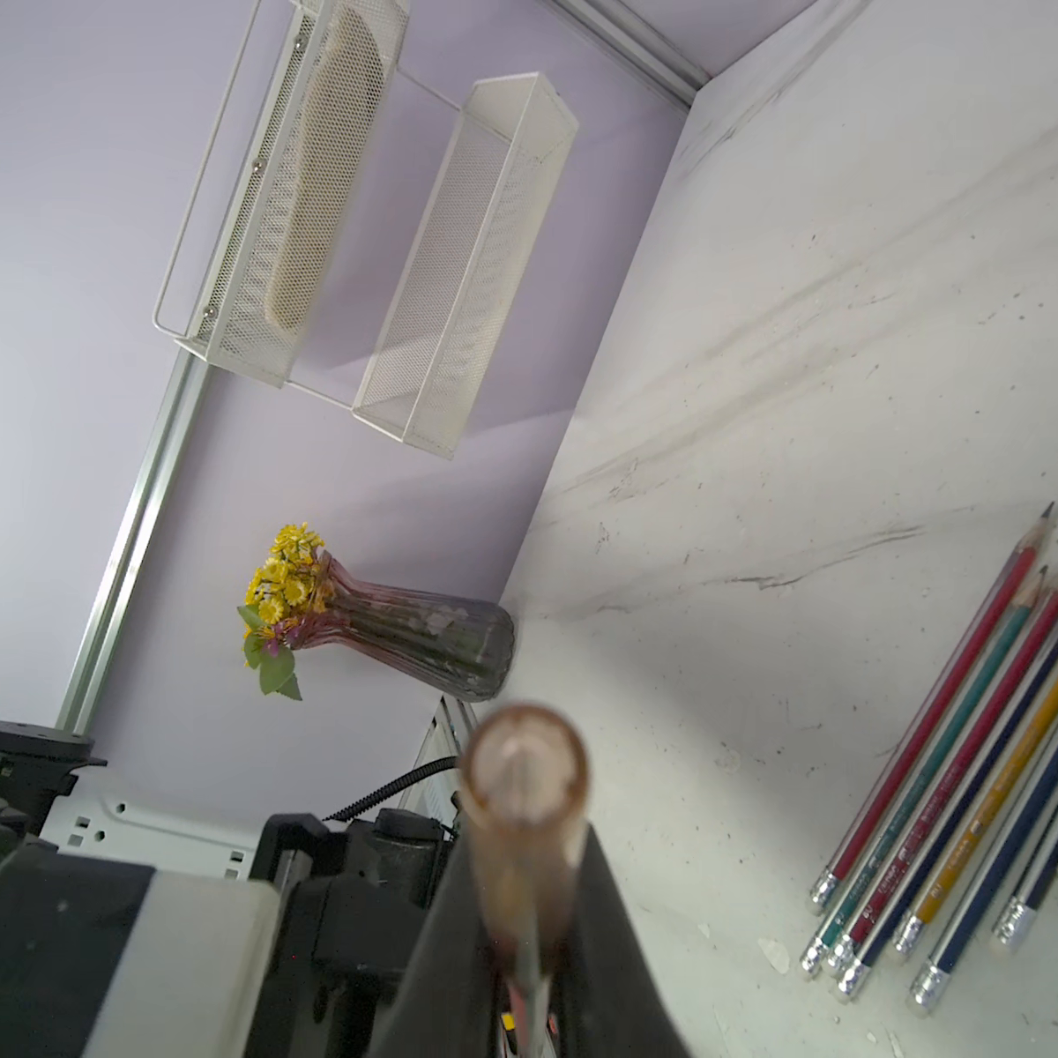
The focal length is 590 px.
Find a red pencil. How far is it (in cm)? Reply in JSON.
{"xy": [1022, 560], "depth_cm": 23.6}
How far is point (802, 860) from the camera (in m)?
0.280
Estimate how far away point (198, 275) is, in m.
0.590
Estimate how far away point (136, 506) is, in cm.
61.2
